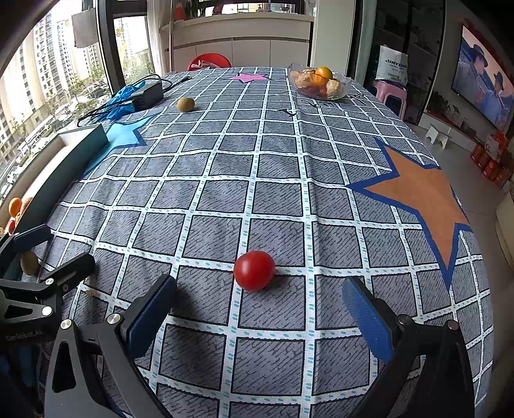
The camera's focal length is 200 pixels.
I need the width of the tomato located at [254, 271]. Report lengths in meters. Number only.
0.02
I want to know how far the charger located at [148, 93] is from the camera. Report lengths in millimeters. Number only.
283
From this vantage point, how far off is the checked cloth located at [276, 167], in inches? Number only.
7
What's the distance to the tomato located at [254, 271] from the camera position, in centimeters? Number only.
10
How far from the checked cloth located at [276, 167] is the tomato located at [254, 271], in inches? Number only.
4
